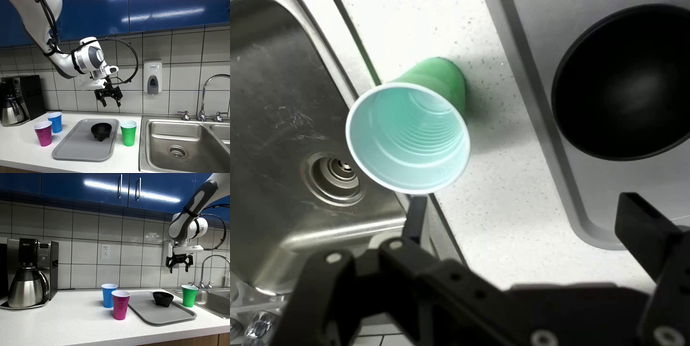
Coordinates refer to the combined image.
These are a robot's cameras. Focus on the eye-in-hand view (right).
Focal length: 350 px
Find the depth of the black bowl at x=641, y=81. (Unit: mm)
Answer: approx. 302 millimetres
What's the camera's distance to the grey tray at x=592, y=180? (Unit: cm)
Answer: approx. 38.7 centimetres
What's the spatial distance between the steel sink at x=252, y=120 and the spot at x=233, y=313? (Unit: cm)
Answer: approx. 38.4 centimetres
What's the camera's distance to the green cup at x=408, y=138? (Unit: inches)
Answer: approx. 12.6 inches
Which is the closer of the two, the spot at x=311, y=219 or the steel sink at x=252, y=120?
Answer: the steel sink at x=252, y=120
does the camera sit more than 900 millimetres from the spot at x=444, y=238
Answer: no
